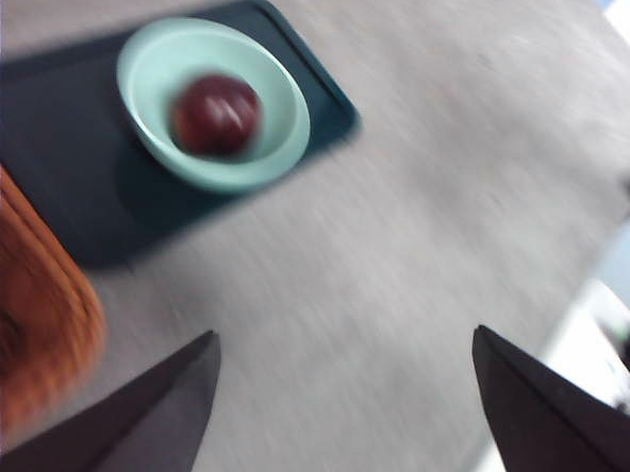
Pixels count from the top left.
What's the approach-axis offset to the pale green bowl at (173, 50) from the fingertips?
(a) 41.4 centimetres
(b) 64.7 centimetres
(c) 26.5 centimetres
c
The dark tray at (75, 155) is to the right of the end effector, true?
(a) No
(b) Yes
a
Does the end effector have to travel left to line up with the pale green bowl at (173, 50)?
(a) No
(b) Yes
b
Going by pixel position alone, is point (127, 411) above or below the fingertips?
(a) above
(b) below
b
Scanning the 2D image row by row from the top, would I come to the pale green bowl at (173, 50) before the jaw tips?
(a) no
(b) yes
b
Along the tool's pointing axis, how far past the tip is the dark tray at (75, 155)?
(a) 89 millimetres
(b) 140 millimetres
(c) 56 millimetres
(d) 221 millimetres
d
